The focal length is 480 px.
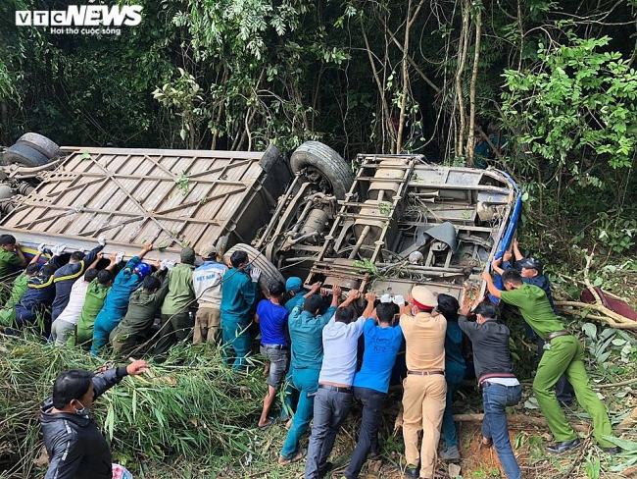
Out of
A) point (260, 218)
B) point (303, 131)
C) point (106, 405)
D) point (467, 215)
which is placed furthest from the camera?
point (303, 131)

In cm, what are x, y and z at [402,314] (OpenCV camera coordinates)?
(74, 66, 423)

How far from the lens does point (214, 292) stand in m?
5.35

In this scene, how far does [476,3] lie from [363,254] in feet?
12.9

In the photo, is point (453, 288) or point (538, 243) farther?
point (538, 243)

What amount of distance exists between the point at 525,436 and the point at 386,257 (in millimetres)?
2184

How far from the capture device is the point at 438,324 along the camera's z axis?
399cm

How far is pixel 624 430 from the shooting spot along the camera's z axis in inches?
157

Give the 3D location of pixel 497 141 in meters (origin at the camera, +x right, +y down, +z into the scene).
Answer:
(3.15, -1.72, 8.45)

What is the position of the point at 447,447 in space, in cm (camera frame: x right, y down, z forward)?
(114, 184, 425)

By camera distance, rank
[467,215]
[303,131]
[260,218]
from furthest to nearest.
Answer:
[303,131] → [260,218] → [467,215]

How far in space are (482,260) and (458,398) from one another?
1.46 meters

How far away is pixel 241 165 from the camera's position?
23.0ft

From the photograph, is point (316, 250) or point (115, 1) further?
point (115, 1)

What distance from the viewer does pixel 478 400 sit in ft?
15.4

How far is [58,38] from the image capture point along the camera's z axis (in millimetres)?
11555

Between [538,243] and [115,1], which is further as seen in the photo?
[115,1]

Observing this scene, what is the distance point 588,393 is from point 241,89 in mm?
7448

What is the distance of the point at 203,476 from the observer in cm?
424

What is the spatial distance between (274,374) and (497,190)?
326 cm

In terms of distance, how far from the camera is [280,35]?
26.6ft

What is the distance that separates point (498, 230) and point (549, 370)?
166 centimetres

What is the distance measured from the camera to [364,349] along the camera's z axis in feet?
14.0
